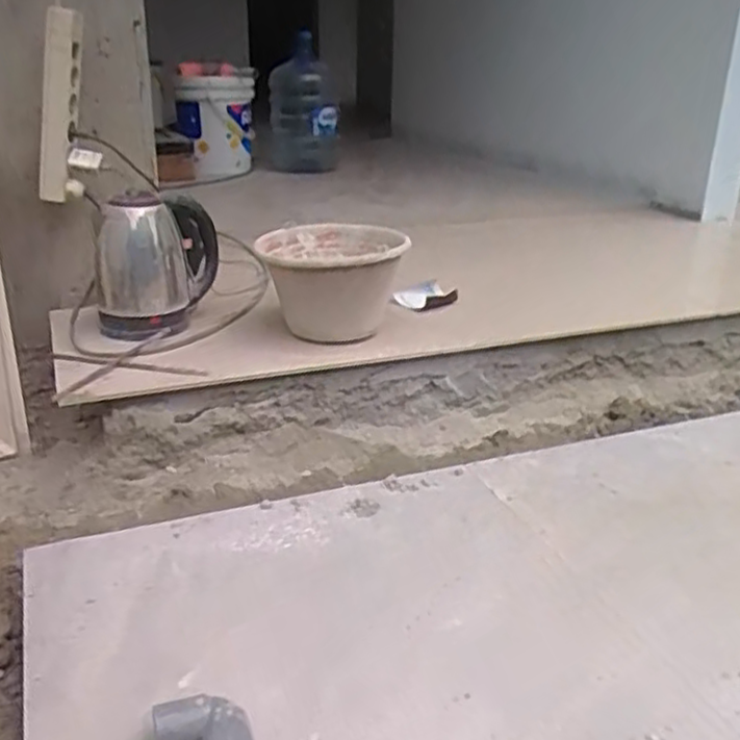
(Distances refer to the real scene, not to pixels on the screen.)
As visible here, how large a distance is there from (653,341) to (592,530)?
23.35 inches

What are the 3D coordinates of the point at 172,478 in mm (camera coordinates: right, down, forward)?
(-290, 159, 1127)

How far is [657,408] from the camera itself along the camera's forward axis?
4.651 feet

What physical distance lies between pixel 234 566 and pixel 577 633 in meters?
0.383

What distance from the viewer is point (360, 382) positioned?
49.14 inches

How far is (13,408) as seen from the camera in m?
1.194

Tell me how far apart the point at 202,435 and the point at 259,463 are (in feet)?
0.318

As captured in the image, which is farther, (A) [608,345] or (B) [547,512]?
(A) [608,345]

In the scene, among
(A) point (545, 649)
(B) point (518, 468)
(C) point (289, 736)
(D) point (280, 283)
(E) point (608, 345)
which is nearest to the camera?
(C) point (289, 736)

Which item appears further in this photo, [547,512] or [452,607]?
[547,512]

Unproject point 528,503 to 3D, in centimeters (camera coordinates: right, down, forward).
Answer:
(21.2, 17.9, 104.0)

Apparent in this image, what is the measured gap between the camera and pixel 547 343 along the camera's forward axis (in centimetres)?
138.1

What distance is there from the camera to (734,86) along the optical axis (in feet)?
6.910

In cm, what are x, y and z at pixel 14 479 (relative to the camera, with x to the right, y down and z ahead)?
(-53.2, 16.3, 114.2)

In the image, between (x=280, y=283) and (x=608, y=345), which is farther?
(x=608, y=345)

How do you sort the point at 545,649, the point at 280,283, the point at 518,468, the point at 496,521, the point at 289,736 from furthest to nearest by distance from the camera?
the point at 280,283
the point at 518,468
the point at 496,521
the point at 545,649
the point at 289,736

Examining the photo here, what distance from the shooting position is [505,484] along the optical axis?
42.18 inches

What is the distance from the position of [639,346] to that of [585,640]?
2.542 ft

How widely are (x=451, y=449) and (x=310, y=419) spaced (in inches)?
9.61

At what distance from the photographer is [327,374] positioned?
1214 mm

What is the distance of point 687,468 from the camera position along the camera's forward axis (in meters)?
1.119

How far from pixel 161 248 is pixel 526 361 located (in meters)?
0.666

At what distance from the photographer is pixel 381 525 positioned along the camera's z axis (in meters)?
0.985
